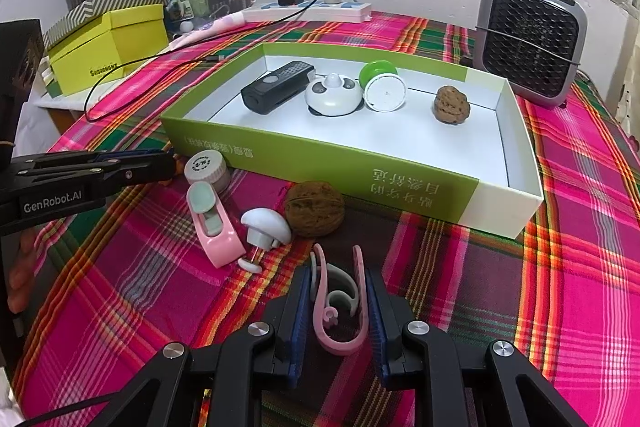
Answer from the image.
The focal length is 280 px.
**Question:** From the camera's view, does putting your hand on the left side of the pink clipper and pushing move the pink clipper toward the walnut?
**Answer:** Yes

**Question:** Which side of the white cap at pixel (205, 169), right or left from the camera's view, can a gripper come in from sideways with no risk of bumping the walnut?
**Answer:** Left

**Question:** After the wrist spins the camera 360 degrees about its viewing axis, where does the grey fan appear, right or left?
**Answer:** Right

**Question:** For someone opposite the camera, to bring the grey fan closer to the pink clipper, should I say move it to your right or left?
**Answer:** Right

**Question:** Which side should I shove the white cap at pixel (205, 169) from, right or left, so it slides out of the frame across the more distant side edge?
**Answer:** Left

